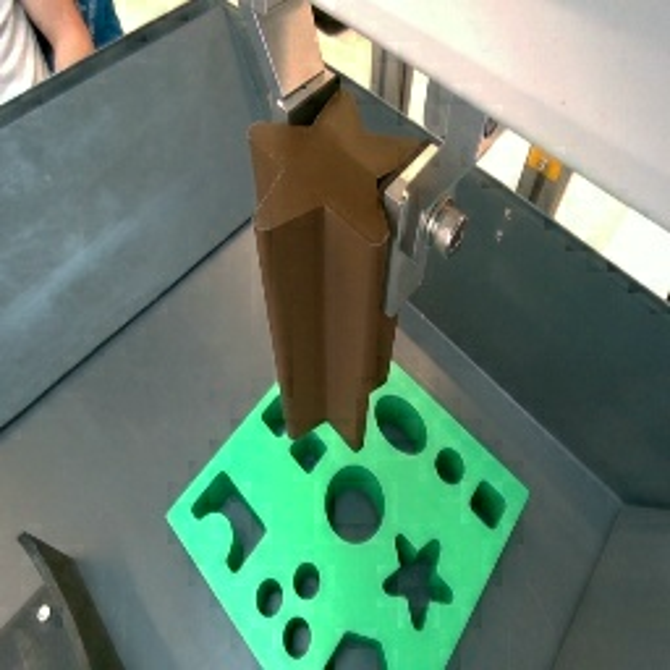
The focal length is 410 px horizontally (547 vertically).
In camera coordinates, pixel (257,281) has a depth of 21.3 in.
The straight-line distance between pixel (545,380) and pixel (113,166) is 20.3 in.
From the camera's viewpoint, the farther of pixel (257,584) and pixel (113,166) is pixel (113,166).
